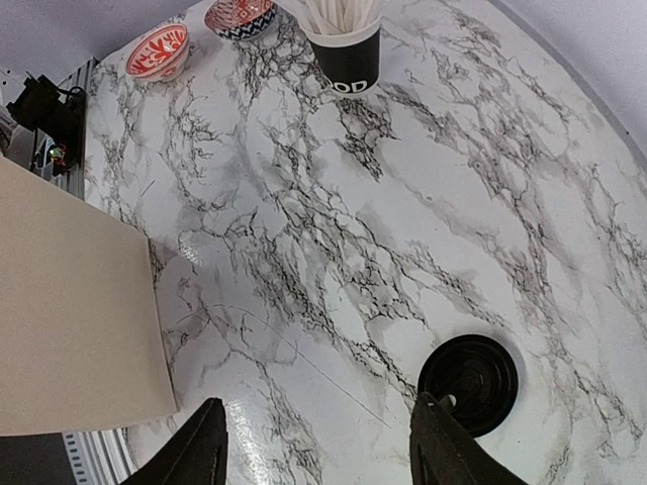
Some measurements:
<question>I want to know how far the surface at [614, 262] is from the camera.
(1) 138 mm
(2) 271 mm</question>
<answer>(2)</answer>
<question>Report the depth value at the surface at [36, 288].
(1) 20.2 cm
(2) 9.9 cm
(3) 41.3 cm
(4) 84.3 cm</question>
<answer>(1)</answer>
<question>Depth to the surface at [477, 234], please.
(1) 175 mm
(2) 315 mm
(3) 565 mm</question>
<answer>(2)</answer>
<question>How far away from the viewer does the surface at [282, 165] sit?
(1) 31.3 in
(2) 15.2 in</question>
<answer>(2)</answer>
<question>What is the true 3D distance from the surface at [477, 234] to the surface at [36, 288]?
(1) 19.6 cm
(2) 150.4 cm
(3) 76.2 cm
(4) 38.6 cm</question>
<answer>(4)</answer>
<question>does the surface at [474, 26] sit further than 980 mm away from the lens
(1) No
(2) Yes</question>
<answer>(1)</answer>
